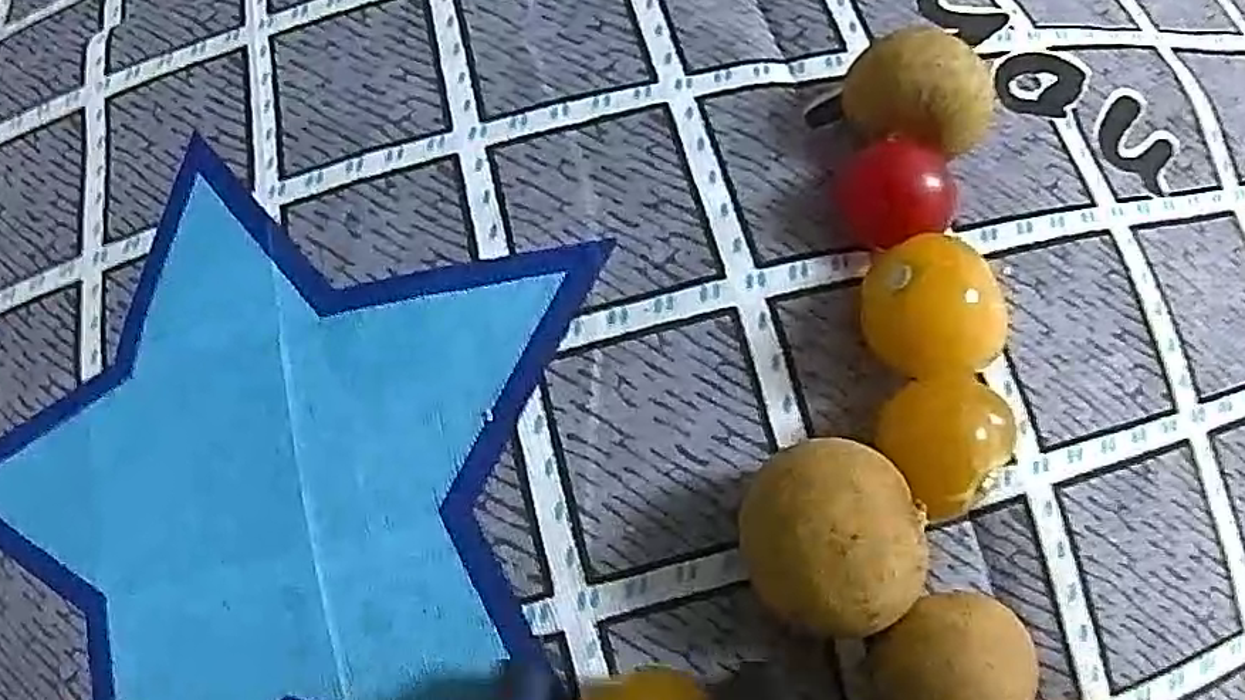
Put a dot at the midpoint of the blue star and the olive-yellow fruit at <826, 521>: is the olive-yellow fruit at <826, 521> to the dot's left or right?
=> Right.
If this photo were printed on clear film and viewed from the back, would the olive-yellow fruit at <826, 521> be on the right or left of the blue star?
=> Left.
